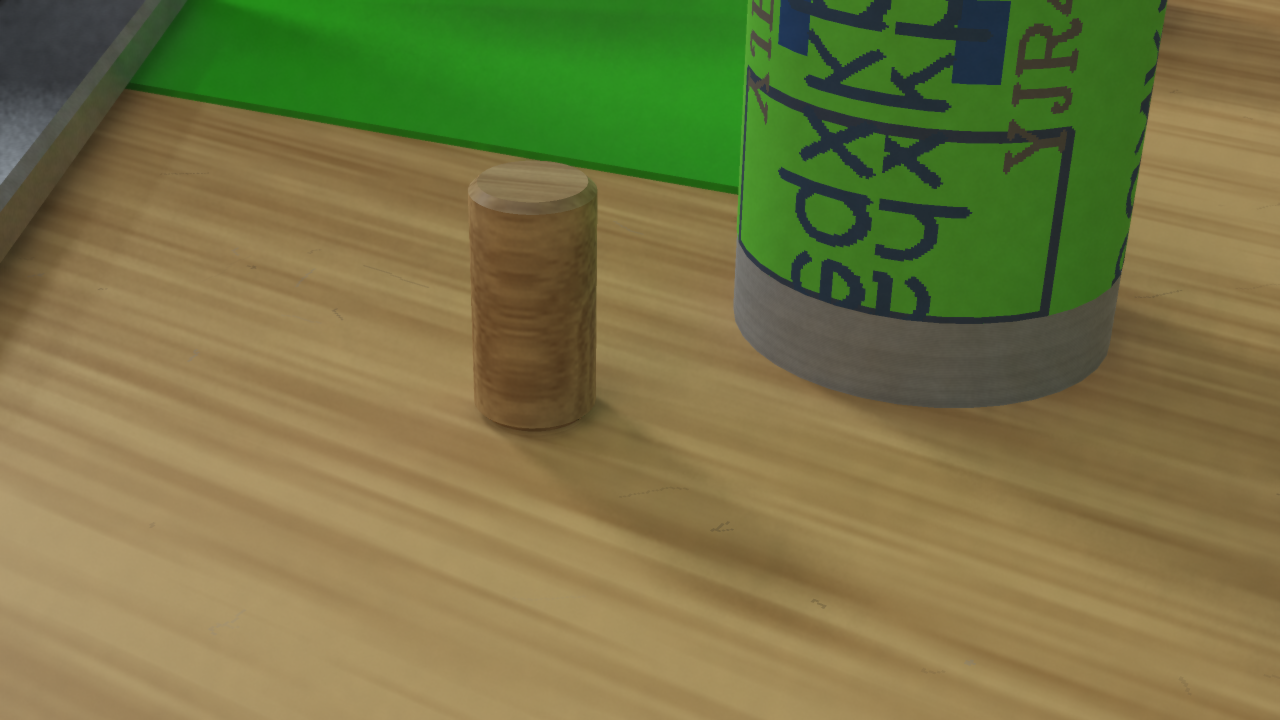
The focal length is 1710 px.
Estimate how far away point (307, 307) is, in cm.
29.9
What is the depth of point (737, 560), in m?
0.23
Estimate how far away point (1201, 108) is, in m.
0.40
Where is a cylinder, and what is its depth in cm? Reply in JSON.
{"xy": [533, 294], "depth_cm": 25.0}
